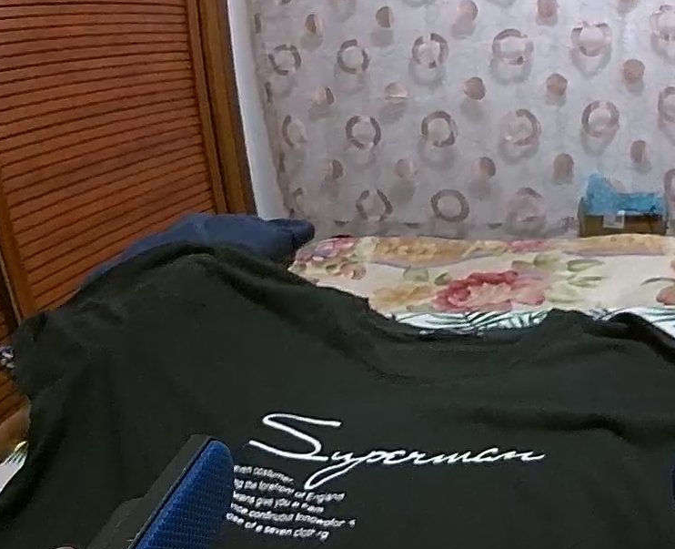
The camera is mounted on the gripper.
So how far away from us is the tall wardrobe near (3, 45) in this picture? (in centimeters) 88.9 centimeters
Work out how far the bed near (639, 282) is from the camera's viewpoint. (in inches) 50.3 inches
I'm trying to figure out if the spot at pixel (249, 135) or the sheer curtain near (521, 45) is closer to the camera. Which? The sheer curtain near (521, 45)
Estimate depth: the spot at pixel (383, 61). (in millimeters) 2295 millimeters
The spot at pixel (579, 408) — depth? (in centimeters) 39.0 centimeters
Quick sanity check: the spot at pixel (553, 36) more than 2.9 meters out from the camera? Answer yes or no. No
